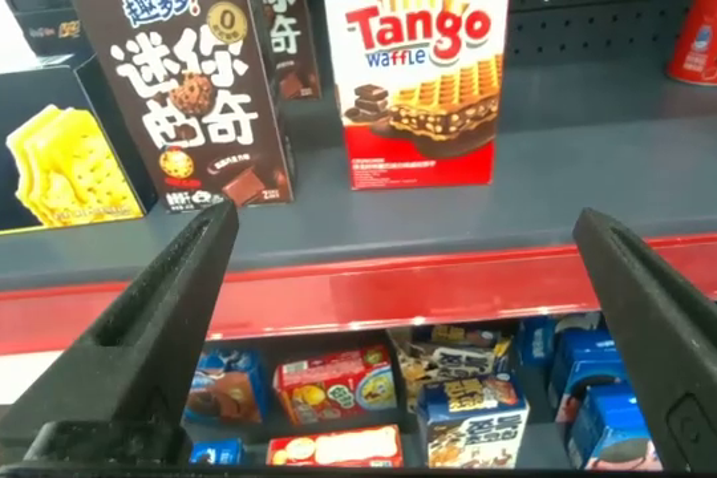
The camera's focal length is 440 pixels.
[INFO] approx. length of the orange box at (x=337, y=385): 0.151 meters
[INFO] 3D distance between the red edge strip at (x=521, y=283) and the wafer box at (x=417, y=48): 0.147 meters
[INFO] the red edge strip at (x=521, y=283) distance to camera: 0.259 meters
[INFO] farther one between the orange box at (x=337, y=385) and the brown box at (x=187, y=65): the orange box
